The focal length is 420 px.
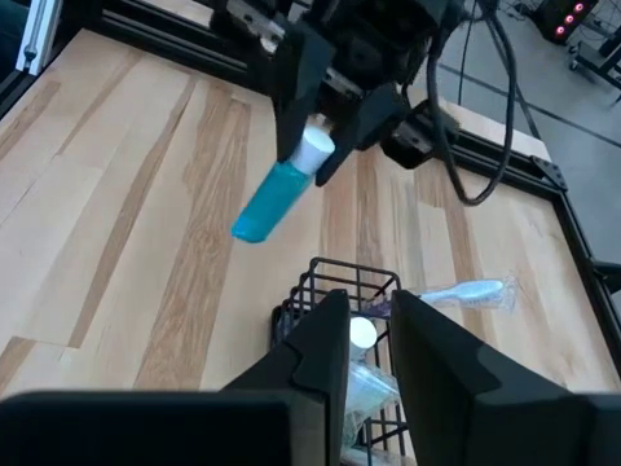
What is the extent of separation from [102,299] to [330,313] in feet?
0.992

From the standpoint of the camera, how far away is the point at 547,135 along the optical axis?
3014 mm

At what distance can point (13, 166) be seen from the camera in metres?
0.376

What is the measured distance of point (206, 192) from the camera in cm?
43.6

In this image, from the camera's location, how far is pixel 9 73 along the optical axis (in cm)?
43.3

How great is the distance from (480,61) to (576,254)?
10.697 feet

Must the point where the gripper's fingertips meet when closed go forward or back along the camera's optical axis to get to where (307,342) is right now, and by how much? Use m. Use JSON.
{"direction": "back", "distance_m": 0.034}

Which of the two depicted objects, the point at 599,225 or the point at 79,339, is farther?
the point at 599,225

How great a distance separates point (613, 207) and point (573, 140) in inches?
26.47

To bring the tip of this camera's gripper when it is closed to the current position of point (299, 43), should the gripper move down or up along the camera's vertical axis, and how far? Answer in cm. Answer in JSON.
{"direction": "up", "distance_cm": 13.4}

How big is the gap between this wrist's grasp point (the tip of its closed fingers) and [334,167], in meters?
0.160

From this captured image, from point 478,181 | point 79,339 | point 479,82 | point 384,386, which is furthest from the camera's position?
point 479,82

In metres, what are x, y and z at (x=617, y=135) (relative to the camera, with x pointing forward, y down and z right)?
(3.506, -0.849, 2.670)

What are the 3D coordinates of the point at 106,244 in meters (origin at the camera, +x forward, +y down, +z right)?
(0.365, 0.009, -0.173)

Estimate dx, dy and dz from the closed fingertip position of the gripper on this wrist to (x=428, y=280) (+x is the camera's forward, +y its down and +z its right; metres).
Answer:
(0.369, 0.035, 0.121)

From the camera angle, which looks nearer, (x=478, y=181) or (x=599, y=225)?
(x=478, y=181)

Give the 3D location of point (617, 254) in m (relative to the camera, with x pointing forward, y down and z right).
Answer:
(2.413, 0.127, 1.838)

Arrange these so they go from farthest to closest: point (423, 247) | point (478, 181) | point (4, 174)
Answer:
point (478, 181) > point (423, 247) > point (4, 174)

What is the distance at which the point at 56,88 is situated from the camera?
443 mm

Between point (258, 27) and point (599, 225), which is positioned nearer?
point (258, 27)

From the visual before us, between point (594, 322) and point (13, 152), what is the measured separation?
68.9cm

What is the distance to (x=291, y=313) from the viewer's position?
339 millimetres

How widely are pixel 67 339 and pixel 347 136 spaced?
0.812ft

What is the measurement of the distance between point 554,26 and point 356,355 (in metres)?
5.223

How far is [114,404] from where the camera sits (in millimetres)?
36

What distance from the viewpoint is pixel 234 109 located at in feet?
1.725

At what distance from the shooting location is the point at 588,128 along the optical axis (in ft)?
11.053
